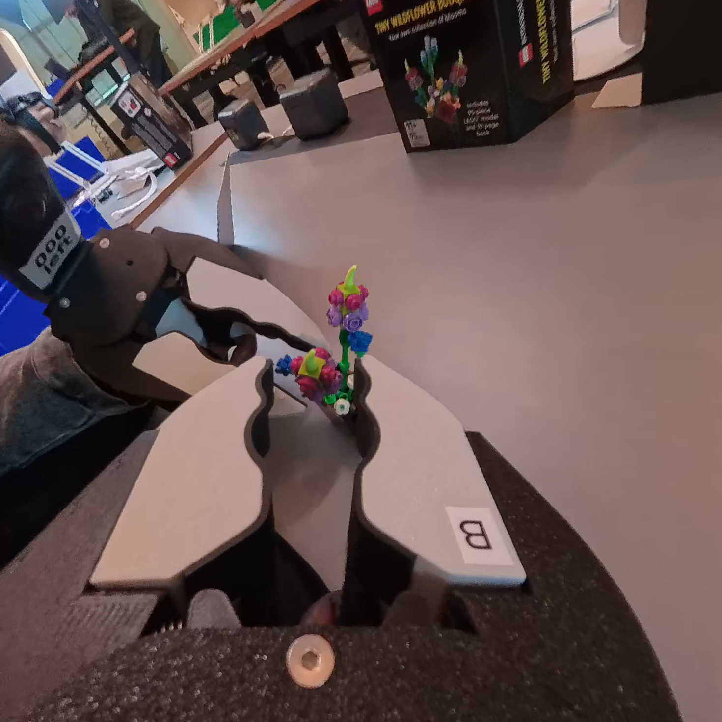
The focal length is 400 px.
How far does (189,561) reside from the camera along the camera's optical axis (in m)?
0.060

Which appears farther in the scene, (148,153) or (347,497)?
(148,153)

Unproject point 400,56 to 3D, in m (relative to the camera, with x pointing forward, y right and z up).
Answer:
(0.344, 0.028, 0.242)

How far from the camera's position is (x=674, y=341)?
18.8cm

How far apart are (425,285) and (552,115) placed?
0.186 m

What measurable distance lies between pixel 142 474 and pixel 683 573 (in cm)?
16.8

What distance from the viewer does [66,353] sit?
0.252m

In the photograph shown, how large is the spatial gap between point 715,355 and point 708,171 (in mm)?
124

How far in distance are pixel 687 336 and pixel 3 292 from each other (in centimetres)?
76.5

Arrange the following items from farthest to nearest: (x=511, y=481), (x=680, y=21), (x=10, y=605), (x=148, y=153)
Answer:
(x=148, y=153) → (x=680, y=21) → (x=511, y=481) → (x=10, y=605)

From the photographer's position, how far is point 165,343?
19.9cm

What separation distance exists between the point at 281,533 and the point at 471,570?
0.160 metres

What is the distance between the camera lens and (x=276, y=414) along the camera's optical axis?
201mm

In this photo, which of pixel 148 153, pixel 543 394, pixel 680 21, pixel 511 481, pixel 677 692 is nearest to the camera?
pixel 511 481

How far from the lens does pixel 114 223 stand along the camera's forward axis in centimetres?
78.2

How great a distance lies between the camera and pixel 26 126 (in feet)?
2.923

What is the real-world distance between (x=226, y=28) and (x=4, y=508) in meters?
3.040

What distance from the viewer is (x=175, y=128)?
2.601 ft

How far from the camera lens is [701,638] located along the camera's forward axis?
12.5 cm

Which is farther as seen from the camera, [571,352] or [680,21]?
[680,21]

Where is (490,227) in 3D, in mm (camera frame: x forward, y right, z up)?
(289, 85, 88)

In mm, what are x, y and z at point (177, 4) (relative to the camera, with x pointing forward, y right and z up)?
(2328, -1076, 2036)

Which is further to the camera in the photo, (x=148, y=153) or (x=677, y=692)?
(x=148, y=153)
